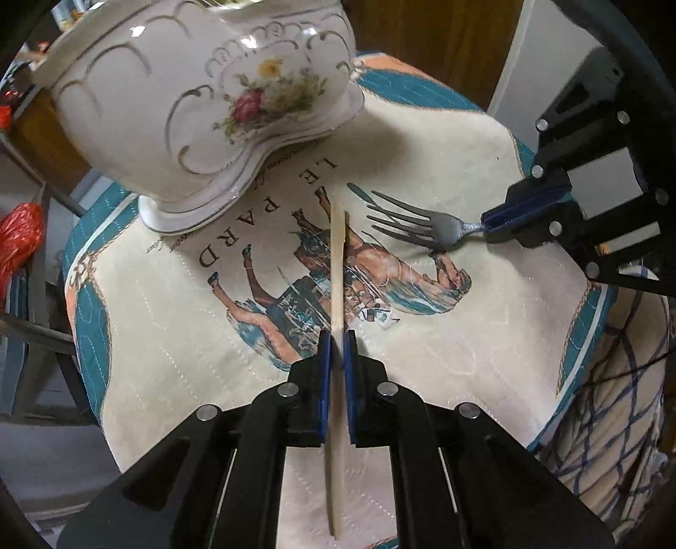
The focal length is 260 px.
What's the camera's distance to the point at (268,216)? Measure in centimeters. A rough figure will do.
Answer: 15
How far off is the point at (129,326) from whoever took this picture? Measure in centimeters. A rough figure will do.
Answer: 13
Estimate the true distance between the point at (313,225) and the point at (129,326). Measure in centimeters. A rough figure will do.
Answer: 14
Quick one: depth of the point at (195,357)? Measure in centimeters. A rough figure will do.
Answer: 13
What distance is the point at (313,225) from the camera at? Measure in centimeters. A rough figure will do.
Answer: 15
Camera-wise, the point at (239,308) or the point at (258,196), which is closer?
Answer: point at (239,308)
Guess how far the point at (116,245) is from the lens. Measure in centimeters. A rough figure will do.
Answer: 15
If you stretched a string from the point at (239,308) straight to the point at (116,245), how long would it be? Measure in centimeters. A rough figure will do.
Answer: 13
